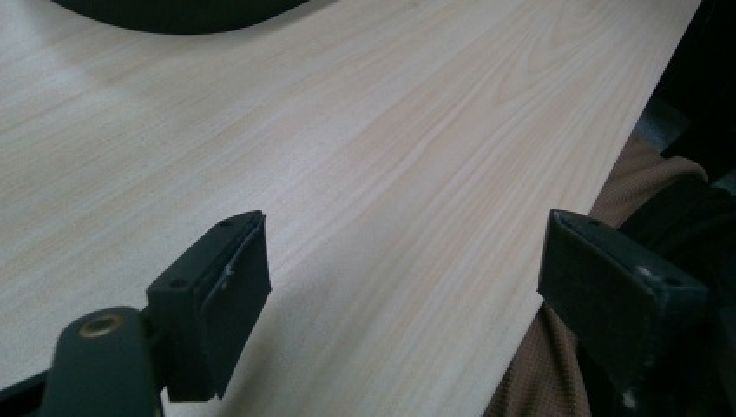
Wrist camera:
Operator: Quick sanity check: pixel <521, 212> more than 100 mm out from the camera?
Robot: Yes
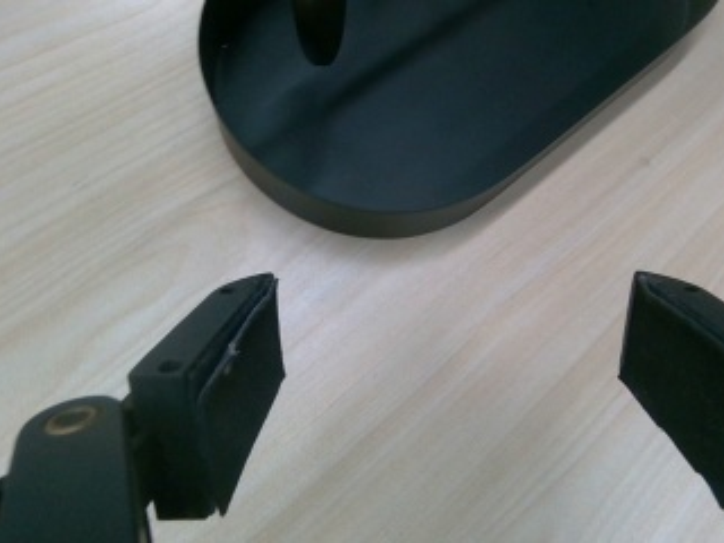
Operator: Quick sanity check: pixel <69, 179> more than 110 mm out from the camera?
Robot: Yes
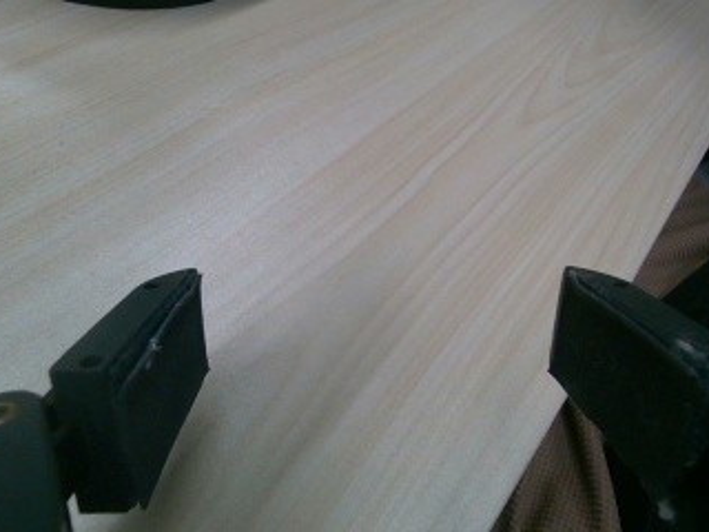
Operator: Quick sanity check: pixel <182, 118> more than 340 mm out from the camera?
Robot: No
